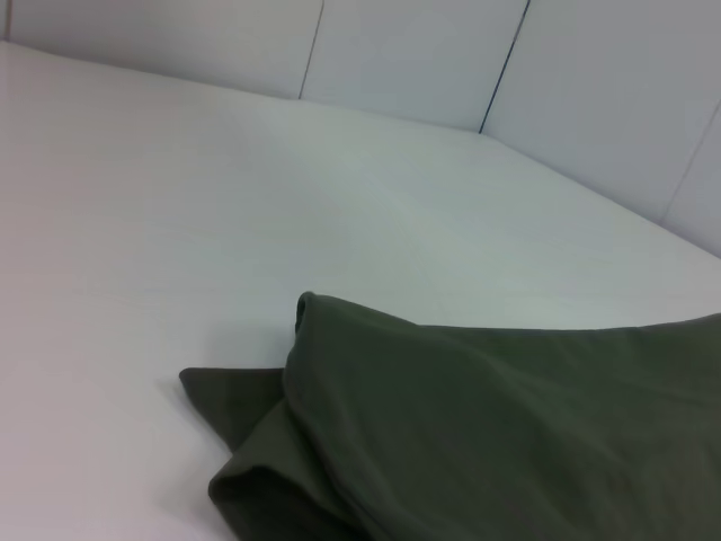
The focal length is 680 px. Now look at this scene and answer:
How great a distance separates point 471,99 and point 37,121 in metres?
0.812

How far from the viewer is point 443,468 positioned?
0.277 m

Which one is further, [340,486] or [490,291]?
[490,291]

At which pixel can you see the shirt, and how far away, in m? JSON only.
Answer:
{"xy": [484, 441], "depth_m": 0.300}

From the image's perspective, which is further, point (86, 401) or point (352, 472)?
point (86, 401)

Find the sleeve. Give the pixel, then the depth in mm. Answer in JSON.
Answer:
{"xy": [231, 389], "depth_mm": 313}

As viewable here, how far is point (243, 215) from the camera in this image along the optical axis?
21.29 inches

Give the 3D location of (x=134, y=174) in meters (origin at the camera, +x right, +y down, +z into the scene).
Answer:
(-0.176, -0.082, 0.556)

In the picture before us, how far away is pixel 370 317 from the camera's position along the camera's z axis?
363mm

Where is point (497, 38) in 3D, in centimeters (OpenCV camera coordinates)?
(24.9, -40.9, 119.3)

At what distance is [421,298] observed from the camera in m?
0.496

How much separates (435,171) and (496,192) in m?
0.082

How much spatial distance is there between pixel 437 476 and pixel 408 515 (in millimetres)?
28

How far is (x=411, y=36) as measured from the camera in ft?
3.593

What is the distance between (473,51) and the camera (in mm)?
1179

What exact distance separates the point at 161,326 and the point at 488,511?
0.191m

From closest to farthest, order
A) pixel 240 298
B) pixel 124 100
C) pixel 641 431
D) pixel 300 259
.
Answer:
pixel 641 431
pixel 240 298
pixel 300 259
pixel 124 100

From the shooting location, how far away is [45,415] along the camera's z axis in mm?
277

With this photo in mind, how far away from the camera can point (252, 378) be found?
1.064 ft
